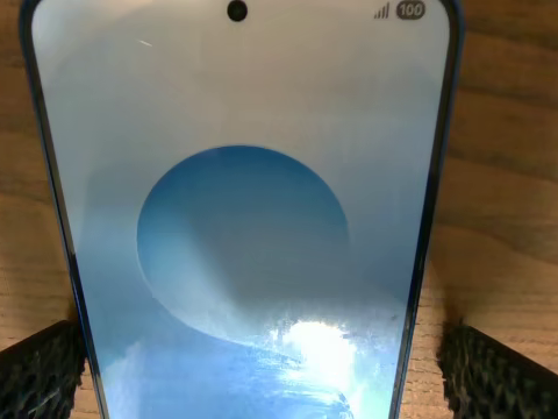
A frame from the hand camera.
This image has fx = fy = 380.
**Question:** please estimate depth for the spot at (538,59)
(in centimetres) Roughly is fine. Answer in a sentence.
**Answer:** The range from the camera to the spot at (538,59) is 8 cm.

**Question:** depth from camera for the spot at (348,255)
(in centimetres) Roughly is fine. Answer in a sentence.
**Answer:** Relative to the camera, the spot at (348,255) sits at a depth of 8 cm.

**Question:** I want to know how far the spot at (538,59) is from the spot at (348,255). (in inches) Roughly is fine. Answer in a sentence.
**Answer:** From the spot at (538,59) to the spot at (348,255) it is 2 in.

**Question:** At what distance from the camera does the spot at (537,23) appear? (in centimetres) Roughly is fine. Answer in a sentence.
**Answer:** The estimated depth of the spot at (537,23) from the camera is 7 cm.

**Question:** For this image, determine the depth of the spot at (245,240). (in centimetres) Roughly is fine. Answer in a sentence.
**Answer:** The spot at (245,240) has a depth from the camera of 8 cm.

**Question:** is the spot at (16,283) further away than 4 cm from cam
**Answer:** yes

